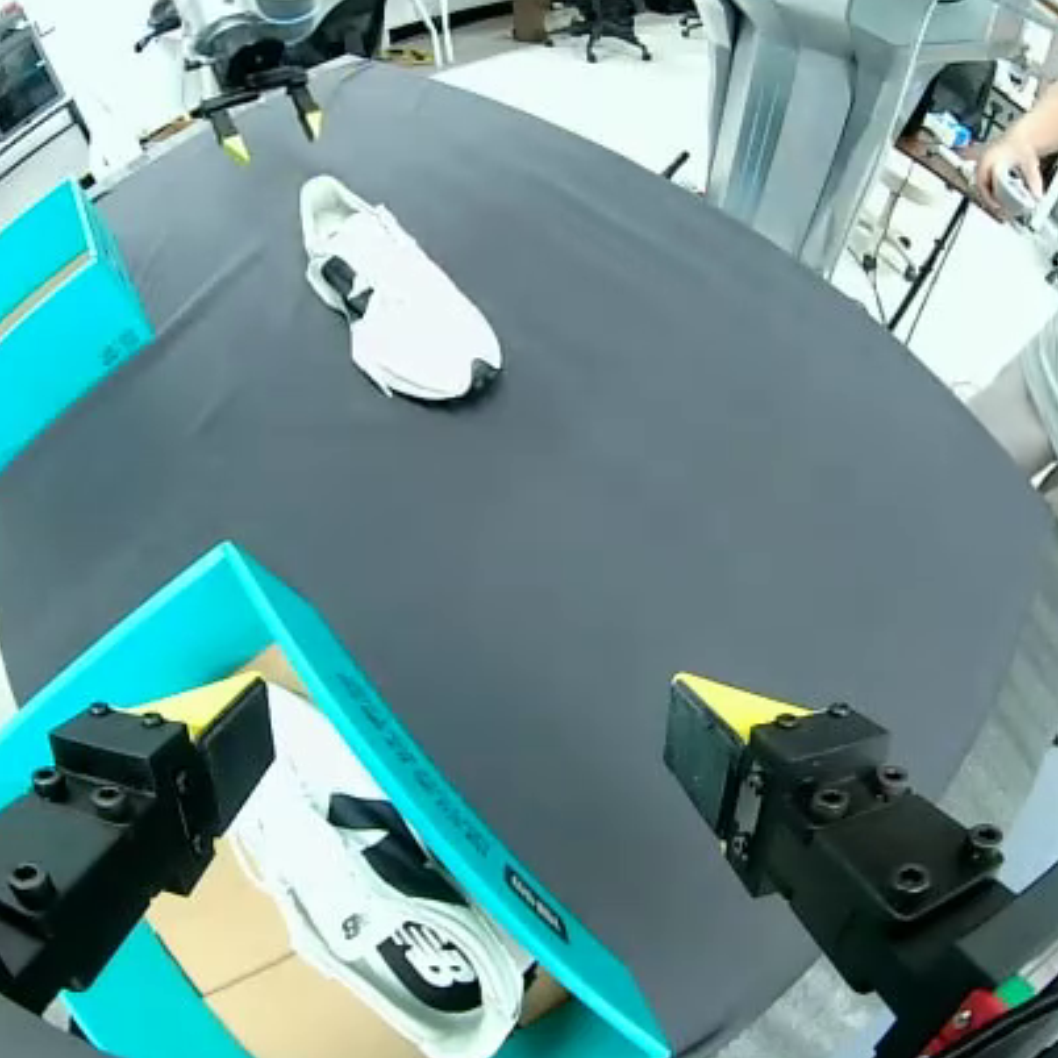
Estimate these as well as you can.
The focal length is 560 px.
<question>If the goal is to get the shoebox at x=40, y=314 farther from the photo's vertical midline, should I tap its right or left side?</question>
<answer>right</answer>
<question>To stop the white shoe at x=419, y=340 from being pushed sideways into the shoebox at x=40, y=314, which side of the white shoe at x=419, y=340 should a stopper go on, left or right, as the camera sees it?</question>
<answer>left</answer>
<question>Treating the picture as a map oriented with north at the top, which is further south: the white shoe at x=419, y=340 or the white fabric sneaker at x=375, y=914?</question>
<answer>the white fabric sneaker</answer>
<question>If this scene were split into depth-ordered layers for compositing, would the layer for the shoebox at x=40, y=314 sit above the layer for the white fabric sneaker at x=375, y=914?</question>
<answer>no</answer>
